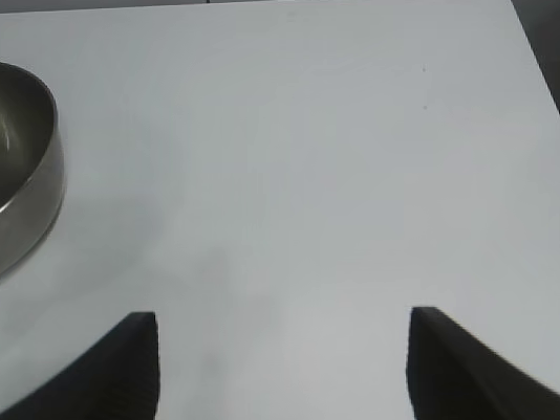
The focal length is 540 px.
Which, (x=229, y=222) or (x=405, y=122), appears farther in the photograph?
(x=405, y=122)

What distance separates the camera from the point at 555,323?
1.124 feet

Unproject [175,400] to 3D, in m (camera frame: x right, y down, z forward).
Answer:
(-0.061, 0.112, 0.315)

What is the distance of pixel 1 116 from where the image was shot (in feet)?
1.42

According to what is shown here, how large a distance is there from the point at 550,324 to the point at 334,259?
5.55 inches

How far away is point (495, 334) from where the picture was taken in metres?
0.34

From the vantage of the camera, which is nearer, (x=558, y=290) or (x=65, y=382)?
(x=65, y=382)

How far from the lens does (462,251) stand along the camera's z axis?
1.251 feet

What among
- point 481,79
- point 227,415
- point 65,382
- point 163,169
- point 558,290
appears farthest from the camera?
point 481,79

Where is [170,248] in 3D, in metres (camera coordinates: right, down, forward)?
(-0.080, 0.028, 0.391)

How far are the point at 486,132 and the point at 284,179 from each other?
180 millimetres

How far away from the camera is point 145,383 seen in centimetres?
10.9

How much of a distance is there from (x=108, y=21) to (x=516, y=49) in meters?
0.44

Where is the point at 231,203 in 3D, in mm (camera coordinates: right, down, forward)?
(-38, -5, 419)

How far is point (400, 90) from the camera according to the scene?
1.668 ft

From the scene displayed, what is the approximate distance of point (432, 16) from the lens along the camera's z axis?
1.959 feet

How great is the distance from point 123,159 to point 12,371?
0.631 feet

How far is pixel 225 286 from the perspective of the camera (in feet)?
1.21

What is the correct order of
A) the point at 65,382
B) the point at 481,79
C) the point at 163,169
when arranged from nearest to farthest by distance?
the point at 65,382 → the point at 163,169 → the point at 481,79

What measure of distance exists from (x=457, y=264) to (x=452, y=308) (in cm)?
3.6

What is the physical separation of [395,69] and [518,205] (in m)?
0.19

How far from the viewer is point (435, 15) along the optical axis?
0.60 meters

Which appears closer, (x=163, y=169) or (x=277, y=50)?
(x=163, y=169)
